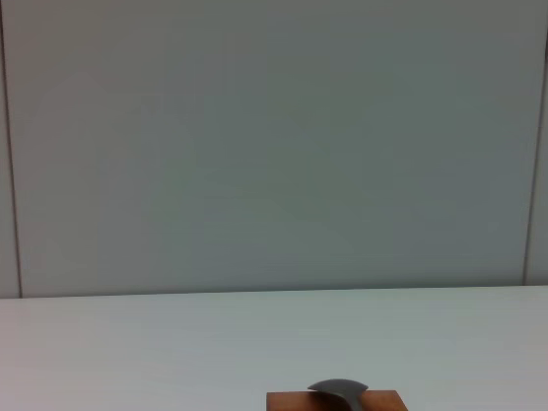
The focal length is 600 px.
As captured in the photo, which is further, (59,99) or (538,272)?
(538,272)

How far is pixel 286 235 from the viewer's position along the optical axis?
46.6 cm

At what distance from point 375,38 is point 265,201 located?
0.469ft

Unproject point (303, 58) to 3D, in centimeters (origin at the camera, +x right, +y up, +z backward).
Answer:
(2.1, 10.6, -43.6)

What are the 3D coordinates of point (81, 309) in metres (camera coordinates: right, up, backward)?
(-0.138, -0.075, -0.429)

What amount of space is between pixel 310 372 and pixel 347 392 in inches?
2.71

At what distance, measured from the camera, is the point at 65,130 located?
1.396 ft

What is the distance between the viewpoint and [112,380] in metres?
0.322

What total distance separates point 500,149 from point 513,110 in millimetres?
30

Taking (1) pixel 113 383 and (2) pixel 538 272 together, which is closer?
(1) pixel 113 383

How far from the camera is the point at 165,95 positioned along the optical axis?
42.9cm

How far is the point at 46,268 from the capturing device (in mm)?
446

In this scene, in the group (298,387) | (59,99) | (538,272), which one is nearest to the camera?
(298,387)

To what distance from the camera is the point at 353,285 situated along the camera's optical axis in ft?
1.580

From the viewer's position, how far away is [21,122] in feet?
1.375

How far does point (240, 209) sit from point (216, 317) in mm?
87

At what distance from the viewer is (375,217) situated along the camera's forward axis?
471mm

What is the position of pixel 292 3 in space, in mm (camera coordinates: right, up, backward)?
(13, 142, -425)

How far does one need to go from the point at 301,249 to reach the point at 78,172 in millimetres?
177

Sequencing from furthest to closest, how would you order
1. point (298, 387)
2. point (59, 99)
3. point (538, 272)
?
point (538, 272), point (59, 99), point (298, 387)

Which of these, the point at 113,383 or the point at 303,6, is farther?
the point at 303,6

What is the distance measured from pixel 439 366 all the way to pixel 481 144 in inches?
7.70

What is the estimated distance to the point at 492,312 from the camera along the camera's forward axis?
17.03 inches
